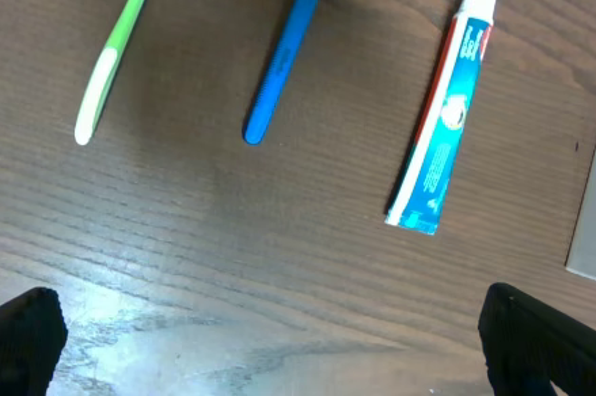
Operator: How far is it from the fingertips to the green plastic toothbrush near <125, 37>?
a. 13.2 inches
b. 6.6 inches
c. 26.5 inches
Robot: b
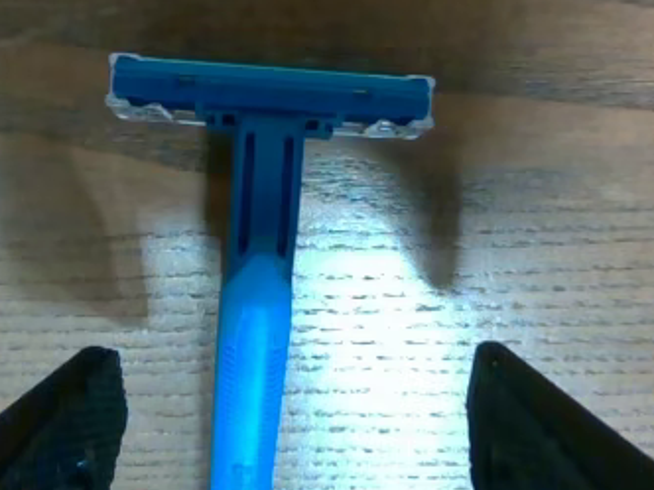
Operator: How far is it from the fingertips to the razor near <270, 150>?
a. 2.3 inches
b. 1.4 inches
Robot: b
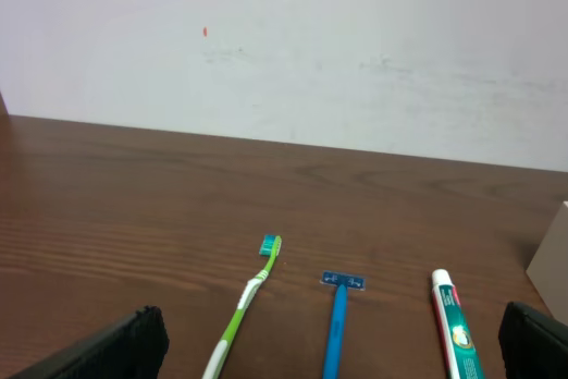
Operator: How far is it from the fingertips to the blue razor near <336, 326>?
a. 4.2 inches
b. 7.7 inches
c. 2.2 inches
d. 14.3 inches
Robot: b
